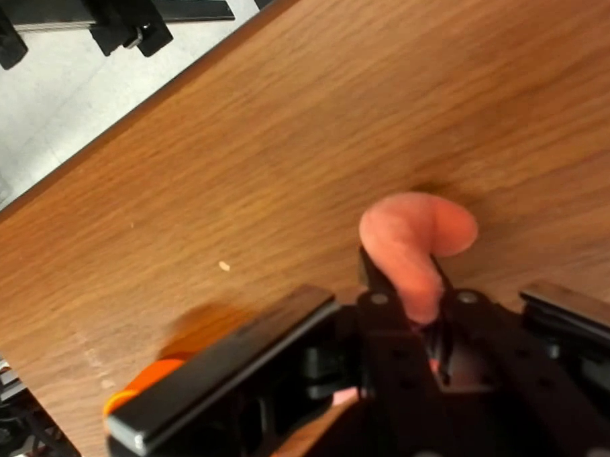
[request] Tell me the distance from the viewpoint to the point near (401, 230). In millimetres, please. Number only.
[reply] 159
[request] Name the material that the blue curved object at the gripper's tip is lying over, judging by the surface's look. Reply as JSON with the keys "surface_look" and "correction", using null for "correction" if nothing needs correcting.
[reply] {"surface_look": "brown wood grain", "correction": "The curved object at the gripper's tip is pink, not blue."}
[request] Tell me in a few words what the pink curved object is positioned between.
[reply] The black gripper's fingers.
[request] How far is point (429, 353) from where the picture was taken, in millimetres? Number only.
[reply] 99
[request] What is the distance between the camera and point (36, 165), in millimetres? Number only.
[reply] 1203
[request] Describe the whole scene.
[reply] A black gripper reaches over a brown wood-grain surface, with a soft-looking, curved pink object at its fingers. An orange and yellow object is partly hidden behind the gripper at the lower left. Beyond the surface's edge at the upper left, there is a pale grey area with some black parts.
[request] What's the 3D distance point (426, 305) to the point near (401, 230), in millimetres? Number only.
[reply] 36
